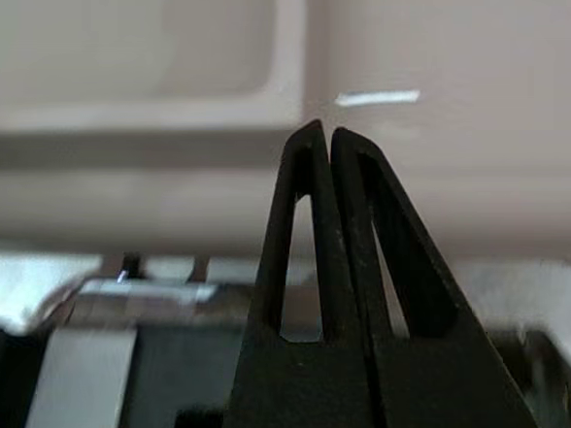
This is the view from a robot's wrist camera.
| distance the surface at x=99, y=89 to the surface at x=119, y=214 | 111 mm |
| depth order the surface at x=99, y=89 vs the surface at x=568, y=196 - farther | the surface at x=99, y=89 |
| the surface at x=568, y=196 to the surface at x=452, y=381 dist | 261 mm |
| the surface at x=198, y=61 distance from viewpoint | 400 mm |
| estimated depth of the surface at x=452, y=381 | 78 mm |
